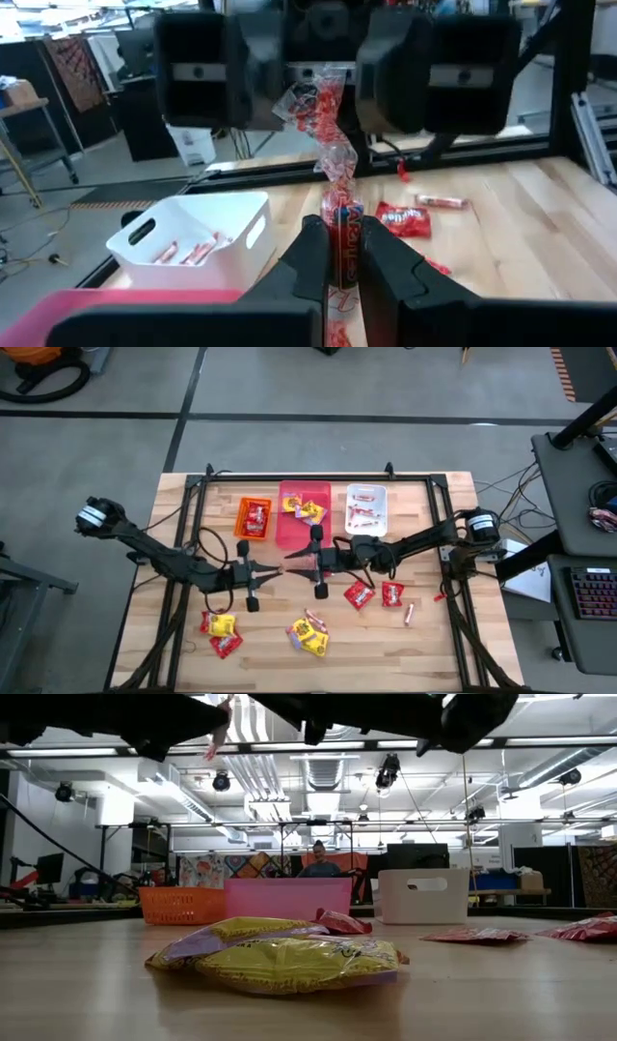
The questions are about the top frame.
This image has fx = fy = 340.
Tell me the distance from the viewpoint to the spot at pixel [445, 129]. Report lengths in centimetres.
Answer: The spot at pixel [445, 129] sits about 17.9 centimetres away.
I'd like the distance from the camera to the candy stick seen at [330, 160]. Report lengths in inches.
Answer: The camera is 4.1 inches from the candy stick seen at [330, 160].
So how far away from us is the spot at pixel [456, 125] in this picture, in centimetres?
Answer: The depth is 17.8 centimetres.
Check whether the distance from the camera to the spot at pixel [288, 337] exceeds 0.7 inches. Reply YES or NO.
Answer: YES
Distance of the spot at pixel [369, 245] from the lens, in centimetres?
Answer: That's 8.5 centimetres.
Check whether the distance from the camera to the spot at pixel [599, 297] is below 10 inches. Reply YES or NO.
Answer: NO
